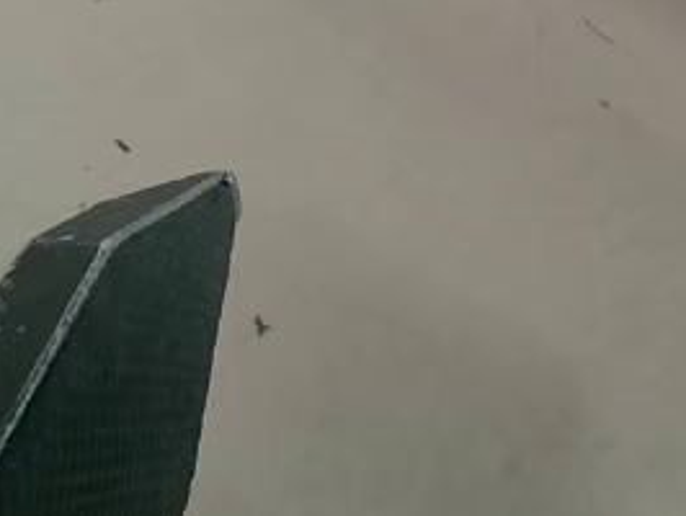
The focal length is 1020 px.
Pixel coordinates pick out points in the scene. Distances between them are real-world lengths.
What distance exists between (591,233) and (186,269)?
0.325 ft

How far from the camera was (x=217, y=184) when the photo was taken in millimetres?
102

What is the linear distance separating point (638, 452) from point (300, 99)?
3.32 inches

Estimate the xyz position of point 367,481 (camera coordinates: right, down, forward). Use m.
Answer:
(0.004, 0.030, 0.141)

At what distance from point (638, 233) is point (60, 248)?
0.122 m

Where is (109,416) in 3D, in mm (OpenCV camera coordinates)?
(-16, 11, 75)

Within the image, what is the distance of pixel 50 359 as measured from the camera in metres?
0.068

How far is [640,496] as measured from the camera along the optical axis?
0.476ft

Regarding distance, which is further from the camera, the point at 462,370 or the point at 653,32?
the point at 653,32

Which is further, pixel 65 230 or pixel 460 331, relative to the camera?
pixel 460 331

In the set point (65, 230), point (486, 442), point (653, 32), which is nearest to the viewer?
point (65, 230)

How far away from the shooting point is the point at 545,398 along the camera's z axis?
15.3cm

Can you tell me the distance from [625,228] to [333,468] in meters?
0.069

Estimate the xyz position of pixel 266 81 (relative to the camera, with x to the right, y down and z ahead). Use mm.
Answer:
(-14, -32, 186)

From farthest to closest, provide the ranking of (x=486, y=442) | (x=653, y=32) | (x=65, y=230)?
1. (x=653, y=32)
2. (x=486, y=442)
3. (x=65, y=230)

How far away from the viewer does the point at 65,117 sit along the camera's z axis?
17.6 centimetres

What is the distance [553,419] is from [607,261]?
0.108 feet

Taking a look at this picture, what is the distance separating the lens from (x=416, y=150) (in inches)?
7.09

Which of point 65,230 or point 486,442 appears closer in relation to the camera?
point 65,230

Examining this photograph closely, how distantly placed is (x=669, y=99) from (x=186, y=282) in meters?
0.139

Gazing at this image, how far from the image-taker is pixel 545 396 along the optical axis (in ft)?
0.502

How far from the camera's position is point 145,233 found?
83 millimetres

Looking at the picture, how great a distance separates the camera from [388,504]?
0.140 m
